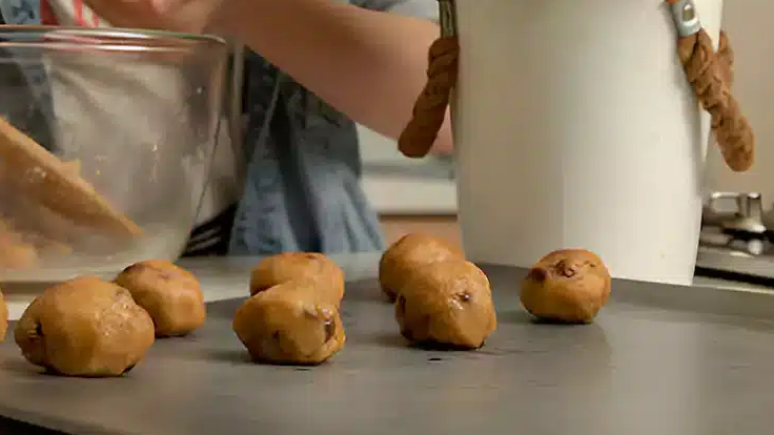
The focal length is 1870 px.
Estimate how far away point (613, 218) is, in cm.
106.6
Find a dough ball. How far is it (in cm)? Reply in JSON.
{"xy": [85, 329], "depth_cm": 76.1}
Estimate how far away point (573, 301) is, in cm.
89.0
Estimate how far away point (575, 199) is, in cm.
106.6
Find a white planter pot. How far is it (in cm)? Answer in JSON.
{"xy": [579, 125], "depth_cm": 106.6}
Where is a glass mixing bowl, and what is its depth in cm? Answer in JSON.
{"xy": [52, 102], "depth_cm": 98.2}
